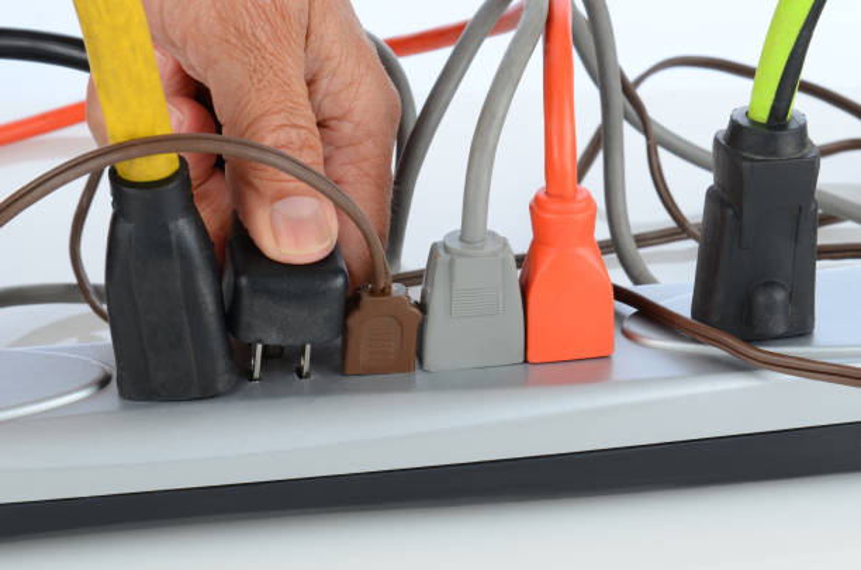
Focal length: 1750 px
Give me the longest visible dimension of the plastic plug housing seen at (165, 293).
Around 5.2 centimeters
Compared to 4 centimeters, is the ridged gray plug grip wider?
No
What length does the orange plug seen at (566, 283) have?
Around 4.1 centimeters
